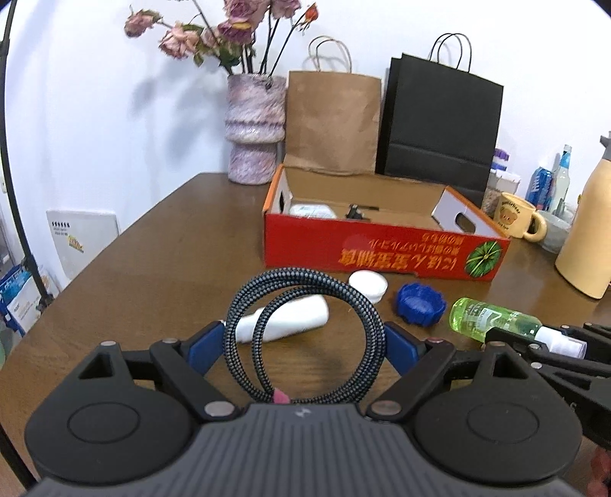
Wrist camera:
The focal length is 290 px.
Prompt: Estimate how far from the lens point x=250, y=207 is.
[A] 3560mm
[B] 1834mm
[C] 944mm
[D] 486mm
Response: D

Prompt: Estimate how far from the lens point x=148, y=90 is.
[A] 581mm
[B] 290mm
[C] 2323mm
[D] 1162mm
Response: A

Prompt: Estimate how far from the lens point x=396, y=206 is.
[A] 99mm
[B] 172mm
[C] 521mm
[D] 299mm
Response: C

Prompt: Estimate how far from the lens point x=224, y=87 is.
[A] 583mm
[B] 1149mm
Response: A

